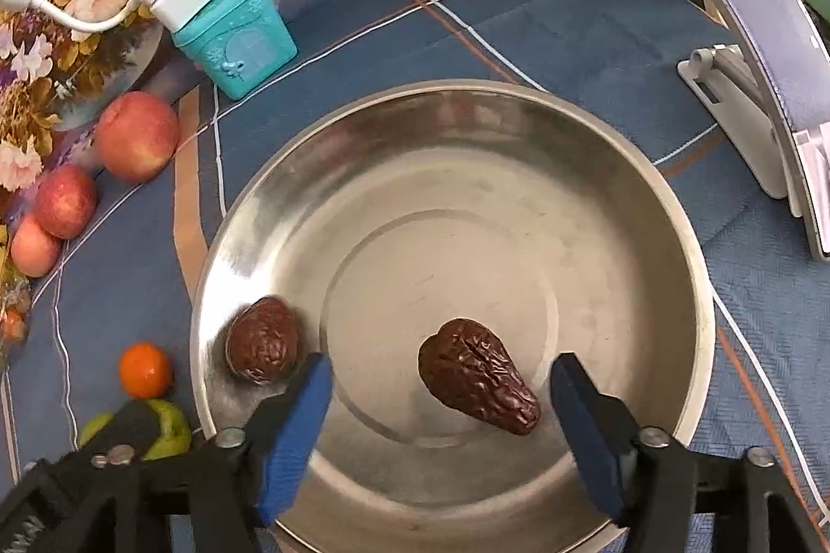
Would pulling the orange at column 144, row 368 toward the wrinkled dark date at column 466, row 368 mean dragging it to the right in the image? Yes.
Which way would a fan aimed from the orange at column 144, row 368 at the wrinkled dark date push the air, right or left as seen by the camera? Right.
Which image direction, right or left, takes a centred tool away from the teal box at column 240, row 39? Right.
